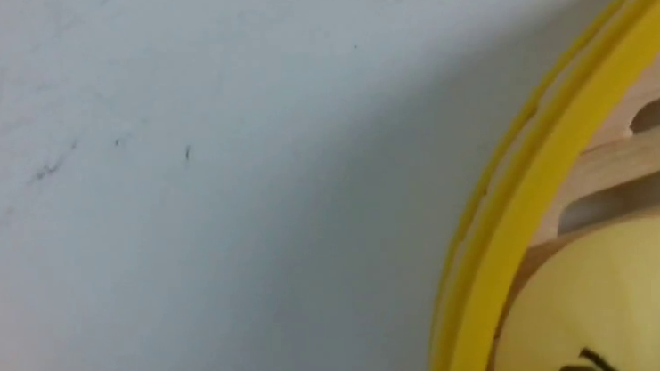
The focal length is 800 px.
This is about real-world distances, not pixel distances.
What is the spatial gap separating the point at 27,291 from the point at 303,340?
0.223 feet

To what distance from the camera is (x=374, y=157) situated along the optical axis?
0.591ft

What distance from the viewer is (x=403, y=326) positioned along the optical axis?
0.593 ft

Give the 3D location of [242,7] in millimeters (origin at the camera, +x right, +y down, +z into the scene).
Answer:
(-20, -40, 183)

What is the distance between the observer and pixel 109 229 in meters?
0.190

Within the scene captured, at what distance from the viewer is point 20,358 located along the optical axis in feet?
0.639

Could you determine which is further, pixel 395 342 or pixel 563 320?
pixel 395 342

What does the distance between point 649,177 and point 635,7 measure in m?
0.041

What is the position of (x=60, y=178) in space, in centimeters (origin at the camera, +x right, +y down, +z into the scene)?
(-6.3, -0.2, 19.1)

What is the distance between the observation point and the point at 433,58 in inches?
6.98

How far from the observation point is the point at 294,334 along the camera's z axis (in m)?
0.185

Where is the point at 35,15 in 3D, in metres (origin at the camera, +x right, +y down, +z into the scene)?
(-0.068, -0.039, 0.190)

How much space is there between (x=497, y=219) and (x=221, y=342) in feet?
0.282

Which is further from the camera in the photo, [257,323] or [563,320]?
[257,323]

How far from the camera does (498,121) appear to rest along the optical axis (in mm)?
175

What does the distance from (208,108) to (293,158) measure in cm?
2.3

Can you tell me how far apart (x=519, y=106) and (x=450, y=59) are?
18mm

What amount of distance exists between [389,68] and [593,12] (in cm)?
4.4

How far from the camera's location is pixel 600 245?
0.413ft

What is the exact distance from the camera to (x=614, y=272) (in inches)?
4.77

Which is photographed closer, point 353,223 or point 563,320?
point 563,320
